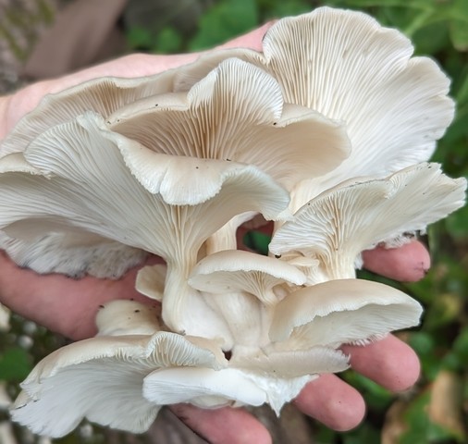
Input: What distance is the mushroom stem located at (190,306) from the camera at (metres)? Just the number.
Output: 0.265
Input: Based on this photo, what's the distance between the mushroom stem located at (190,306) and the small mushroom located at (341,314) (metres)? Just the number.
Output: 0.049
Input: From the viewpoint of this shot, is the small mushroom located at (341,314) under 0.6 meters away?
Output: Yep
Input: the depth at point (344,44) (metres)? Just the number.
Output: 0.249
